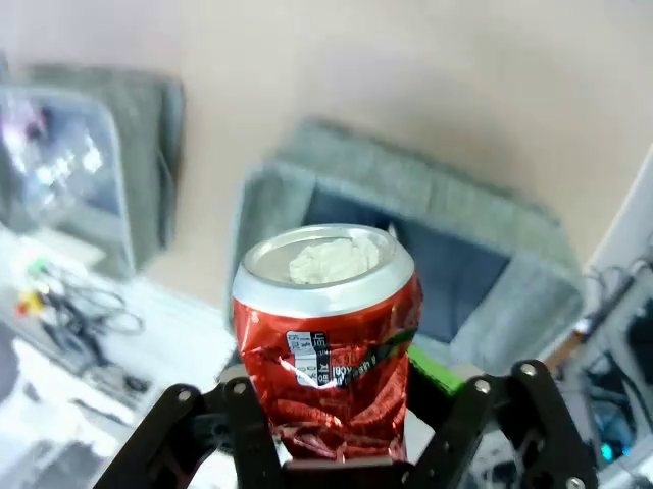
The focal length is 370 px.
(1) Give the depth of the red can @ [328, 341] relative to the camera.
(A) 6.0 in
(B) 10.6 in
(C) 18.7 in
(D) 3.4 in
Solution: (D)
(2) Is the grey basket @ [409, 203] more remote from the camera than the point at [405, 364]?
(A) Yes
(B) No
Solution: (A)
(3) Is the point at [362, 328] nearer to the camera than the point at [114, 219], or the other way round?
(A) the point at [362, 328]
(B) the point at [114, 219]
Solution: (A)
